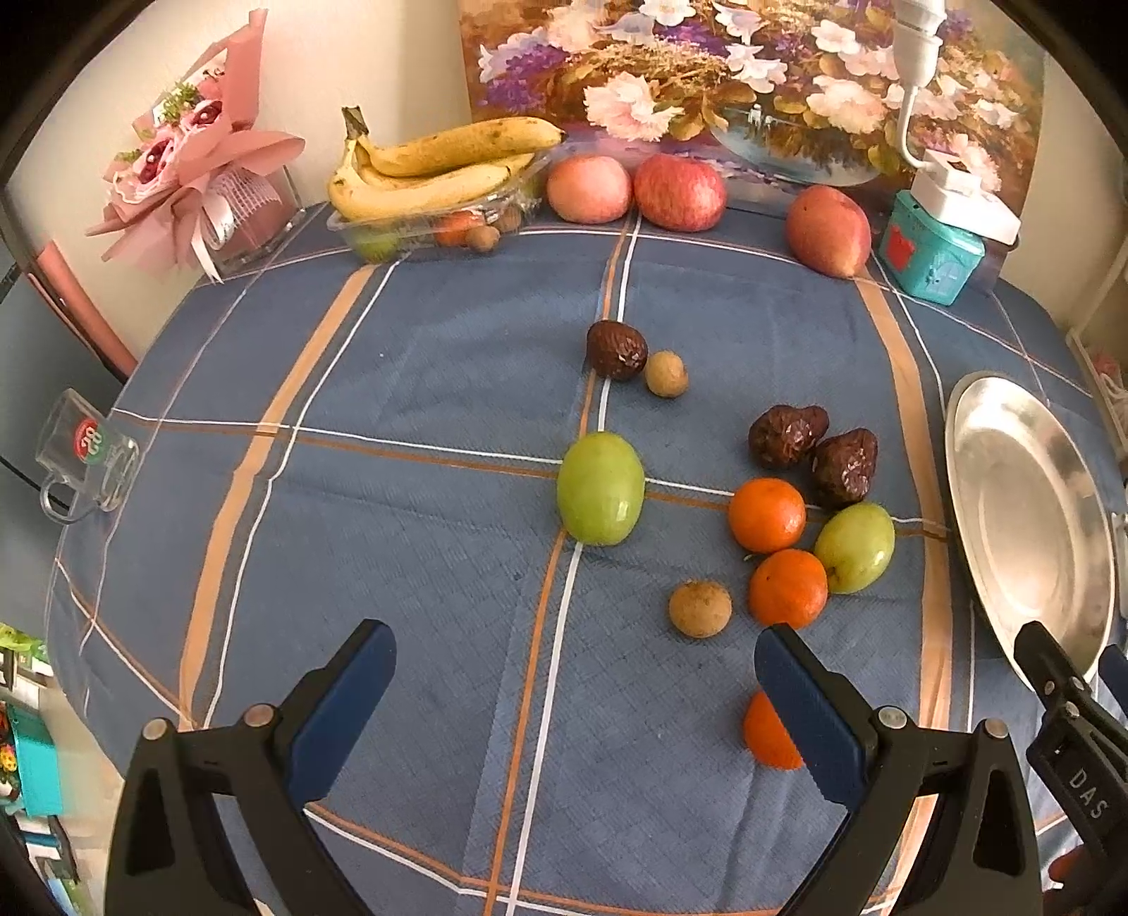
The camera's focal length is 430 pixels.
Judging by the image, how wide do you think the green fruit near x=601, y=485 is? Round it.
Answer: That'd be about 4cm.
So how far away from us is the green fruit near x=601, y=485 in this picture? Round it.
Answer: 18cm, roughly.
